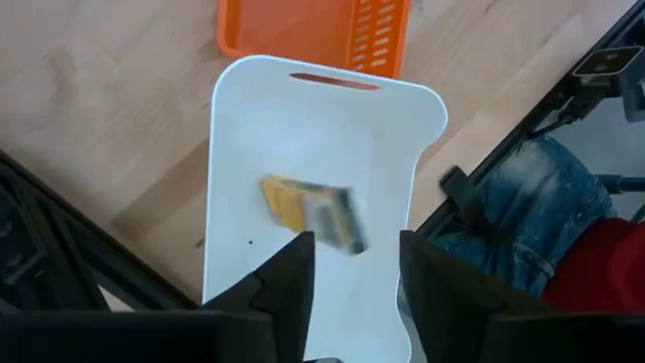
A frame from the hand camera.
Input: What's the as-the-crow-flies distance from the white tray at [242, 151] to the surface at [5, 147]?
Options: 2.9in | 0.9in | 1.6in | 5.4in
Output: 5.4in
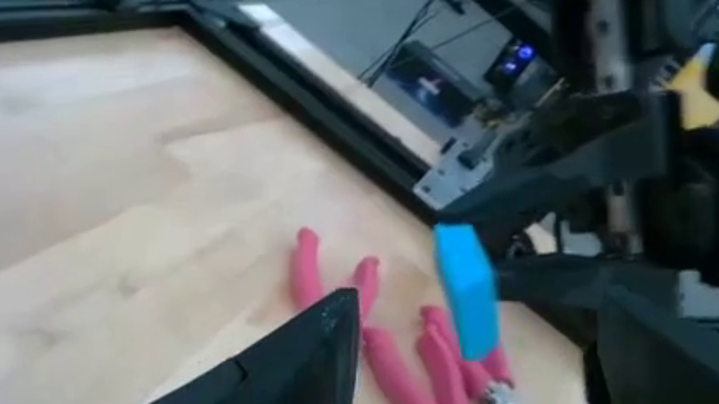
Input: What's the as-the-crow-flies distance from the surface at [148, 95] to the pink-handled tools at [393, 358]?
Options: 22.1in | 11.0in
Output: 11.0in
